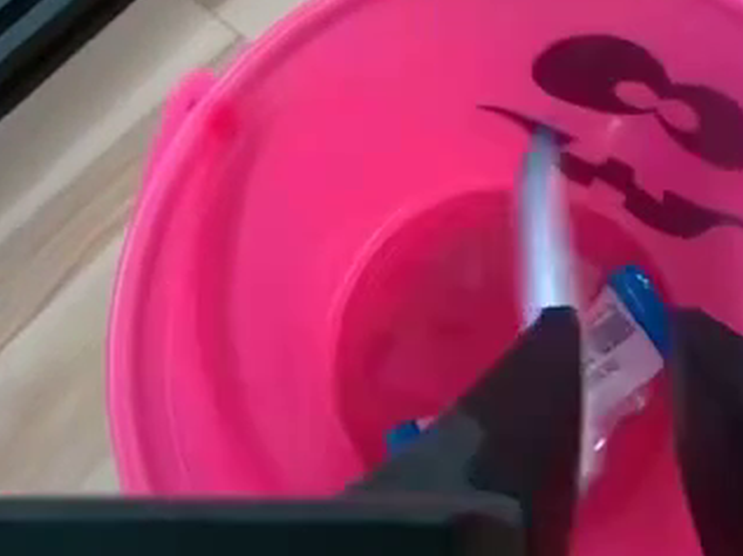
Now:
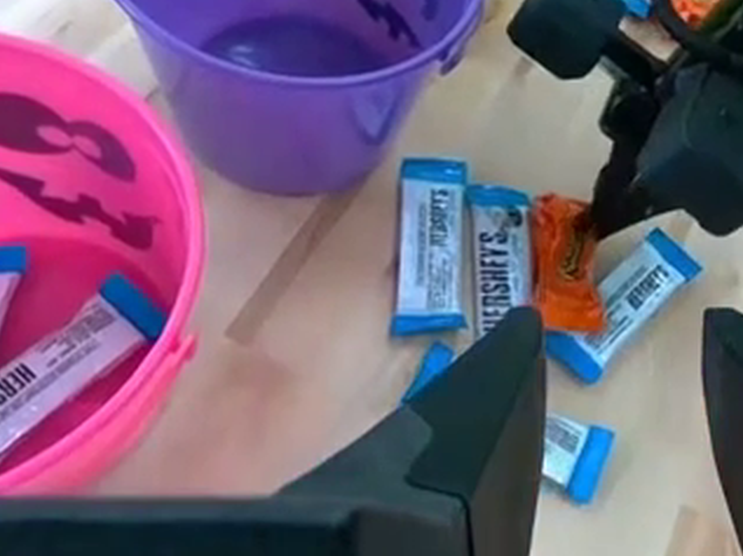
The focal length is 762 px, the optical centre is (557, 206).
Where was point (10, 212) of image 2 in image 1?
[506, 163]
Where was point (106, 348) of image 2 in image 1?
[629, 370]
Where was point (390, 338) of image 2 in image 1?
out of view
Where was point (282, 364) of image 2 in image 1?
out of view
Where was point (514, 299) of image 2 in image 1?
out of view
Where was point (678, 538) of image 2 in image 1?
out of view
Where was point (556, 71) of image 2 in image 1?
out of view
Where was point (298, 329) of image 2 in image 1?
out of view
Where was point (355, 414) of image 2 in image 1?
out of view
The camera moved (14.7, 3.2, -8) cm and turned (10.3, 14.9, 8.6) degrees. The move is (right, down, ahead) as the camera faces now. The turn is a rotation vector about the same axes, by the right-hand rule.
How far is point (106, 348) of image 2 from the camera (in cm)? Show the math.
In image 1: (629, 370)
Lens distortion: small
Corrected for the turn = (629, 370) rotated by (-10.3, -14.9, -8.6) degrees = (464, 524)
Disparity in x = 464 − 106 = 358 px
Pixels from centre = 464 − 557 = -93 px
Depth = (focal length × move right − pixels from centre × move ahead) ÷ disparity = (762 × 14.7 − (-93) × (-8)) ÷ 358 = (11201.4 − 744) ÷ 358 = 10457.4 ÷ 358 = 29.2 cm
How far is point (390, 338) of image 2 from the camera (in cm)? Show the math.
In image 1: out of view, so can't triangulate
Depth ≈ 34.6 cm
